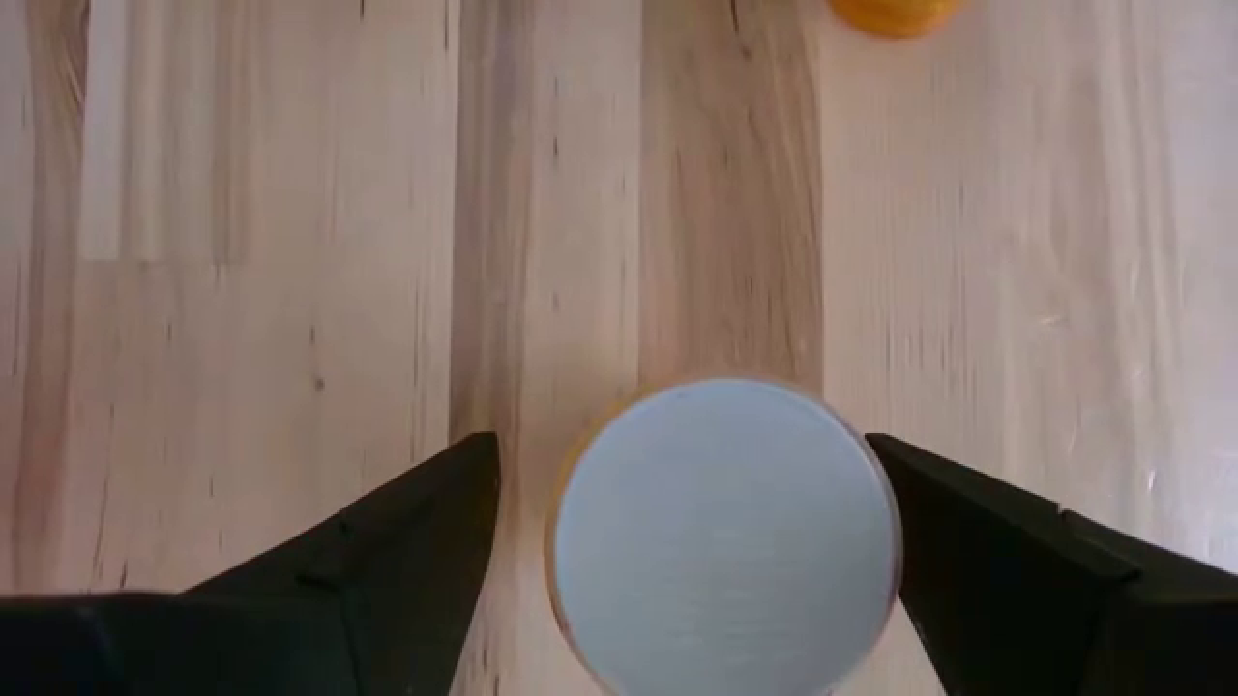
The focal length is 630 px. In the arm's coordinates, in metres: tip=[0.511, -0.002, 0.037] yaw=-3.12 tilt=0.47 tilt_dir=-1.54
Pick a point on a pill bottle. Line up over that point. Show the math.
Pill bottle: pixel (726, 532)
Where the gripper would land: (691, 455)
Gap right in the picture ≈ 0.002 m
Gap up in the picture ≈ -0.008 m
Picture right, in the arm's axes = (cos(yaw), sin(yaw)) = (cos(-3.12), sin(-3.12)) = (-1.000, -0.022)
Picture up, in the arm's axes = (-sin(yaw), cos(yaw)) = (0.022, -1.000)
Move = gap right × picture right + gap up × picture up = 0.002 × (-1.000, -0.022) + (-0.008) × (0.022, -1.000) = (-0.002, 0.008) m
Target = tip + move = (0.511, -0.002) + (-0.002, 0.008) = (0.509, 0.006) m
Length of the move = √((-0.002)² + 0.008²) = 0.008 m
Lined up before moving (within 0.02 m)? 0.008 < 0.02, so yes
